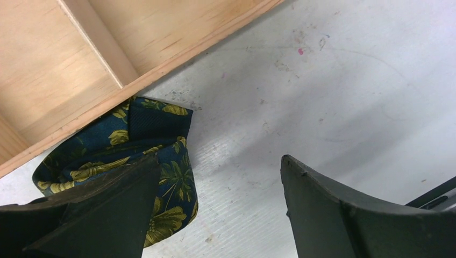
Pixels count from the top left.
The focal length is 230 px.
From fingertips to the wooden tray at <70, 78>, what's the distance (millimetres)? Number only.
133

